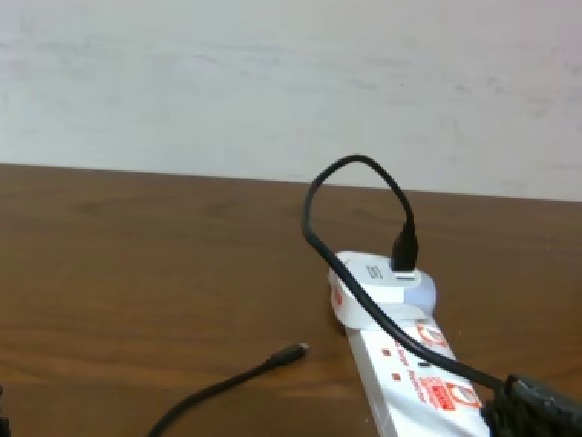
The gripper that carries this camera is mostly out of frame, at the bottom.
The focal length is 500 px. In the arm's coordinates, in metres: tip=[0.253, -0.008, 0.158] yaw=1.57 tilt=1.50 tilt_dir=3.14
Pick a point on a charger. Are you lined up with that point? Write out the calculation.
Charger: pixel (212, 390)
Where the gripper would land, going straight down: below the picture
Error right in the picture ≈ -0.008 m
Error up in the picture ≈ 0.171 m
Picture right, in the arm's axes = (cos(yaw), sin(yaw)) = (cos(1.57), sin(1.57)) = (0.001, 1.000)
Picture up, in the arm's axes = (-sin(yaw), cos(yaw)) = (-1.000, 0.001)
Move = error right × picture right + error up × picture up = -0.008 × (0.001, 1.000) + 0.171 × (-1.000, 0.001) = (-0.171, -0.008) m
Goal = tip + move = (0.253, -0.008) + (-0.171, -0.008) = (0.082, -0.016) m
Length of the move = √((-0.171)² + (-0.008)²) = 0.171 m
Lined up (within 0.02 m)? 0.171 ≥ 0.02, so no
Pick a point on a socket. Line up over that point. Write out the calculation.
Socket: pixel (412, 410)
Where the gripper would land, going straight down: below the picture
Error right in the picture ≈ 0.109 m
Error up in the picture ≈ 0.140 m
Picture right, in the arm's axes = (cos(yaw), sin(yaw)) = (cos(1.57), sin(1.57)) = (0.001, 1.000)
Picture up, in the arm's axes = (-sin(yaw), cos(yaw)) = (-1.000, 0.001)
Move = error right × picture right + error up × picture up = 0.109 × (0.001, 1.000) + 0.140 × (-1.000, 0.001) = (-0.140, 0.109) m
Goal = tip + move = (0.253, -0.008) + (-0.140, 0.109) = (0.113, 0.101) m
Length of the move = √((-0.140)² + 0.109²) = 0.177 m
Lined up already (within 0.02 m)? 0.177 ≥ 0.02, so no
